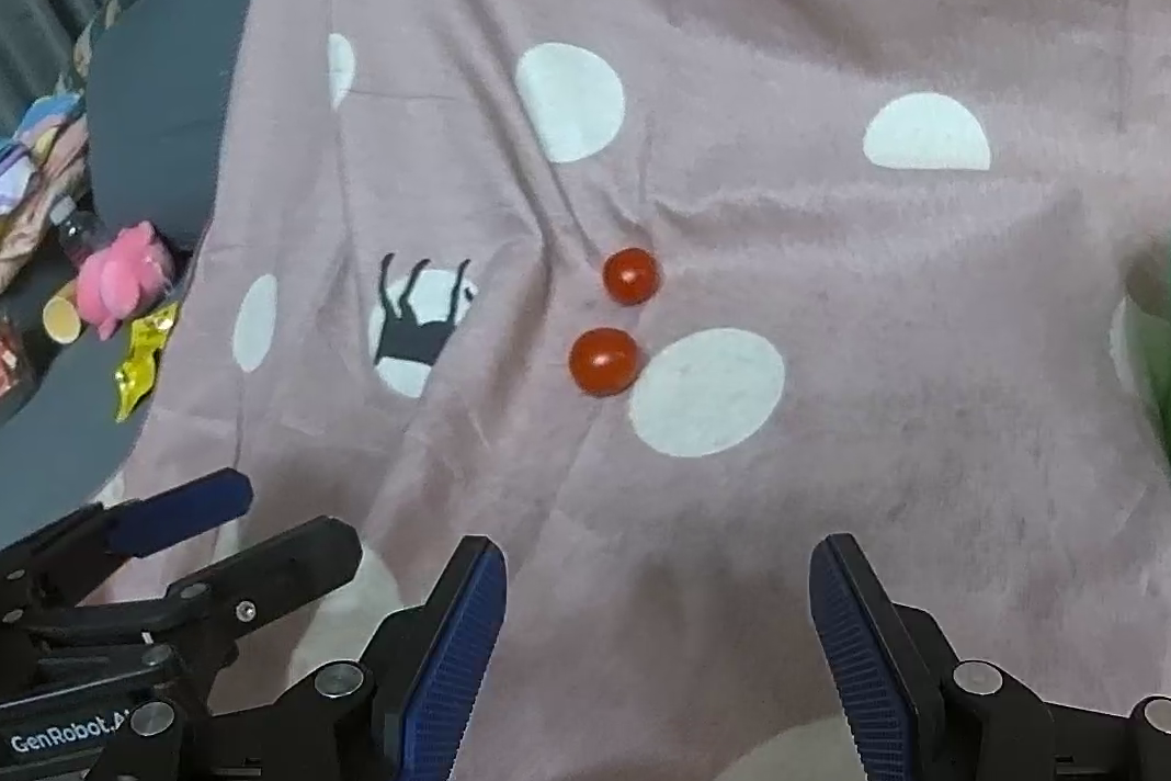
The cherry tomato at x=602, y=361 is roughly 1.3 inches across.
